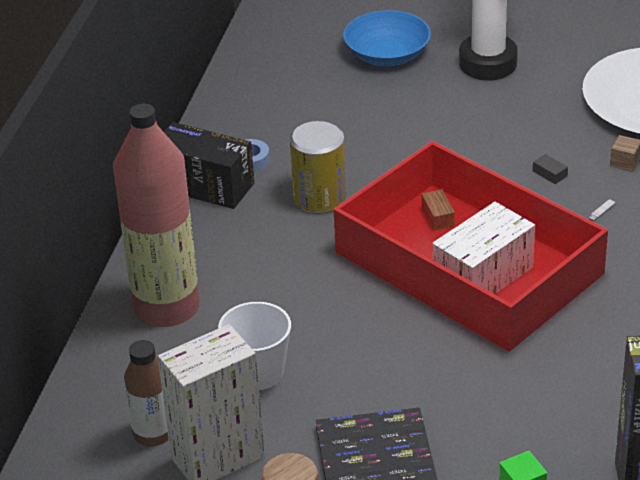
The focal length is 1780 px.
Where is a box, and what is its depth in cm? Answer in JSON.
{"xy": [212, 404], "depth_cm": 202.2}
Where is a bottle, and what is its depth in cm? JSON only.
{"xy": [145, 395], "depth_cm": 209.0}
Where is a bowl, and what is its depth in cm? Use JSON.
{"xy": [387, 37], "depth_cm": 280.3}
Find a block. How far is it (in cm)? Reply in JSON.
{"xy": [438, 210], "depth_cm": 242.6}
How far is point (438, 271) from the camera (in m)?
2.268
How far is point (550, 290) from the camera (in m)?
2.259
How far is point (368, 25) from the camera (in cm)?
280.1
